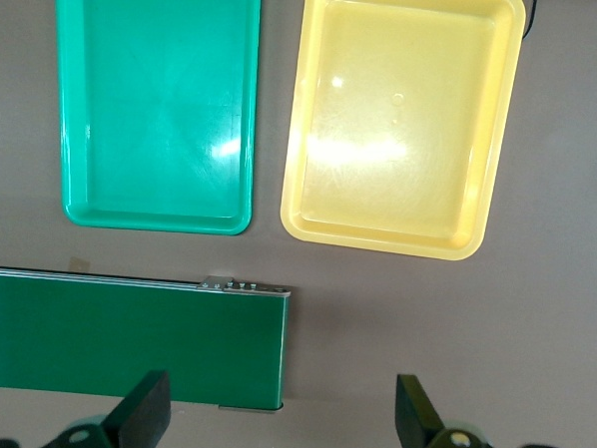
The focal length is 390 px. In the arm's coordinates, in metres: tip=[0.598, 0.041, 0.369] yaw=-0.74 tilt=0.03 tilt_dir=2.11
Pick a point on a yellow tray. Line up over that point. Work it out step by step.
Yellow tray: pixel (405, 80)
Going straight down, the gripper lands at: (310, 255)
Offset right in the image ~ 0.127 m
Offset up in the image ~ 0.229 m
Image right, in the arm's axes = (cos(yaw), sin(yaw)) = (cos(-0.74), sin(-0.74)) = (0.738, -0.674)
Image up, in the arm's axes = (-sin(yaw), cos(yaw)) = (0.674, 0.738)
Move = offset right * image right + offset up * image up = 0.127 * (0.738, -0.674) + 0.229 * (0.674, 0.738) = (0.248, 0.083) m
New position = tip + move = (0.598, 0.041) + (0.248, 0.083) = (0.846, 0.124) m
Length of the move = sqrt(0.248**2 + 0.083**2) = 0.262 m
Lined up already (within 0.02 m)? 0.262 >= 0.02, so no
